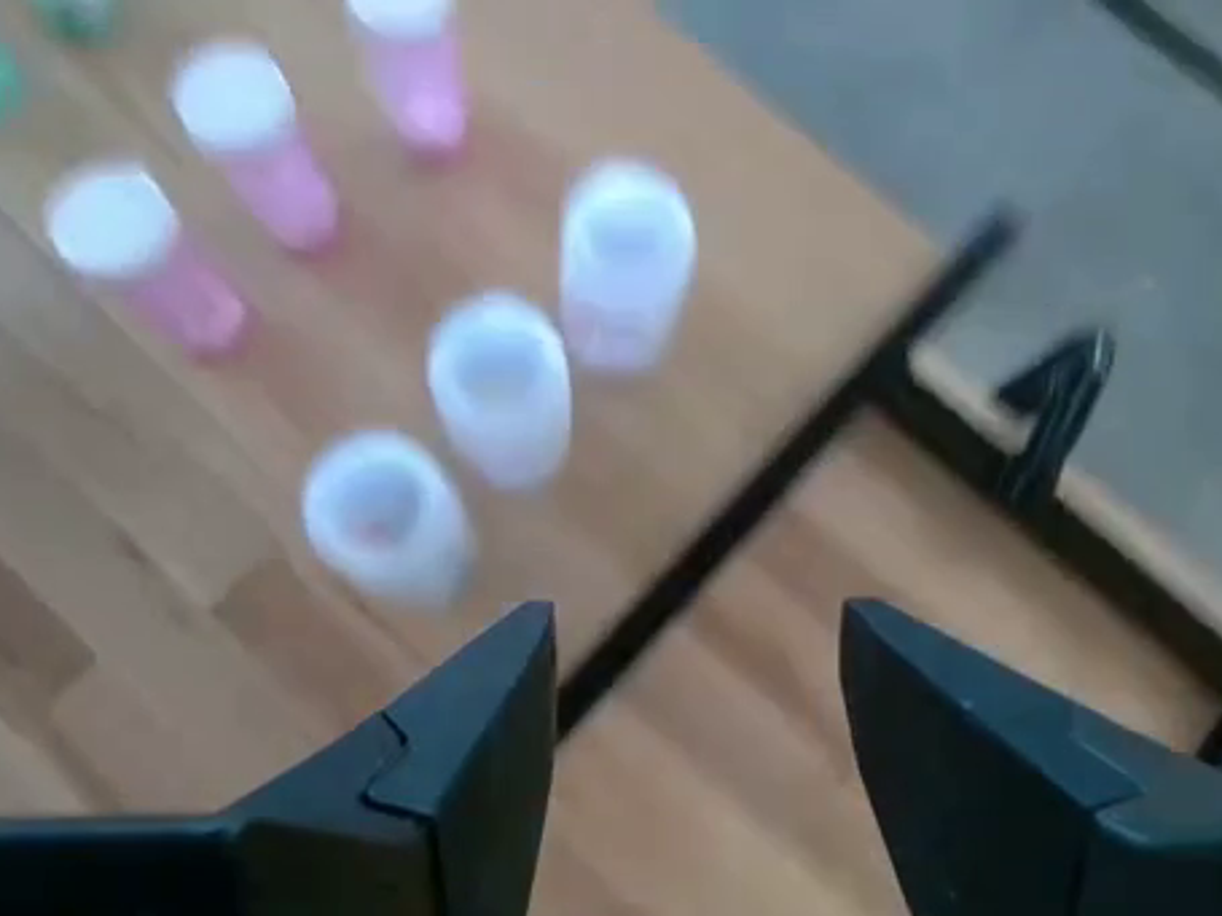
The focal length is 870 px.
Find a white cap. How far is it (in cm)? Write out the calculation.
Pixel: (114, 226)
Edge pixels: (47, 220), (178, 220)
Span in the image = 178 - 47 = 131 px
Actual span ≈ 2.9 cm
Depth = focal length · actual span / span in the image = 870 · 2.9 / 131 = 19.3 cm
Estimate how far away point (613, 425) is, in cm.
26.4
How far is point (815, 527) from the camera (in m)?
0.412
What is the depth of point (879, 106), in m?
1.396
